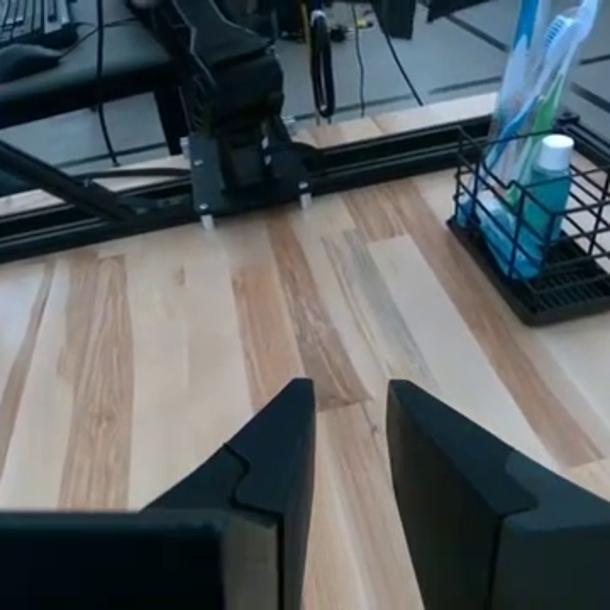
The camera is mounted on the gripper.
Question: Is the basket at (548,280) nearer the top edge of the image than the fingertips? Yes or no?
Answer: yes

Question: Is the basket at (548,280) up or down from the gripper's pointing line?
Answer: down

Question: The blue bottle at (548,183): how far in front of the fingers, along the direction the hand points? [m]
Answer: 0.335 m

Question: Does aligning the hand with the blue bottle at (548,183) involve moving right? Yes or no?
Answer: yes

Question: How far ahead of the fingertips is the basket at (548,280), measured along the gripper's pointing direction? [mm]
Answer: 318 mm

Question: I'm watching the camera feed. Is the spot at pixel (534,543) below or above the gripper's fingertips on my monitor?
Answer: below

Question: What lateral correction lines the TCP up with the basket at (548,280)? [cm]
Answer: 18.6 cm to the right

